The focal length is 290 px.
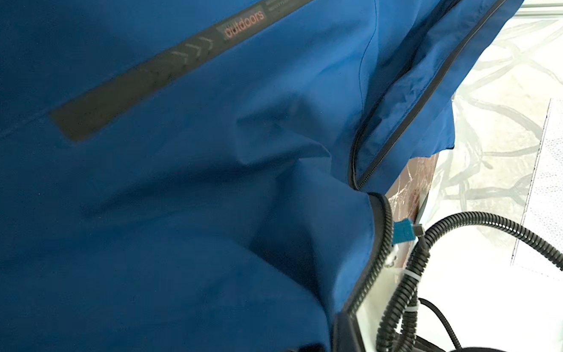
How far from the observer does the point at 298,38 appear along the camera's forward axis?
0.595ft

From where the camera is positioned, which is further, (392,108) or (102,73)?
(392,108)

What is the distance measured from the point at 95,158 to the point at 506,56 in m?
0.906

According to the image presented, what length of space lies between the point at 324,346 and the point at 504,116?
82.4 cm

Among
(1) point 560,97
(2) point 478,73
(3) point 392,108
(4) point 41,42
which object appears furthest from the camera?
(2) point 478,73

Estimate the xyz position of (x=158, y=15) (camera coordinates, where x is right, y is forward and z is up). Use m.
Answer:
(-0.050, 0.127, 0.063)

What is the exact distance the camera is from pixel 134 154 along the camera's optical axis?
0.134 metres

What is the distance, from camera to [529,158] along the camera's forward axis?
1.980 feet

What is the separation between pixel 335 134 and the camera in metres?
0.239

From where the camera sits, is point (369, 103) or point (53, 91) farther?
point (369, 103)

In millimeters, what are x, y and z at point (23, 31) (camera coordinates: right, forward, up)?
(-81, 106, 44)

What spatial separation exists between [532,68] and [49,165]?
91.3 centimetres

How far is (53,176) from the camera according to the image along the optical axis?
122mm

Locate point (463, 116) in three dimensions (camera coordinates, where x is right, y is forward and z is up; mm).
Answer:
(500, 710, 154)

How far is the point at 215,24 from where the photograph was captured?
0.475 feet

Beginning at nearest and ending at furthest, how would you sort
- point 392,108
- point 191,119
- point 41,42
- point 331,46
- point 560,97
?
point 41,42
point 191,119
point 331,46
point 392,108
point 560,97

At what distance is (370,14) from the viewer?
21.8 cm

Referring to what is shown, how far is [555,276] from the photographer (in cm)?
52.0

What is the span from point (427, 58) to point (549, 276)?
0.593m

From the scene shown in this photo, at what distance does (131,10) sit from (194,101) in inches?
1.59

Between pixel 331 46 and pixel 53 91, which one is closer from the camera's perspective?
pixel 53 91

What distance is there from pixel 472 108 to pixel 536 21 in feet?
0.838

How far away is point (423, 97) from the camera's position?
0.818 feet
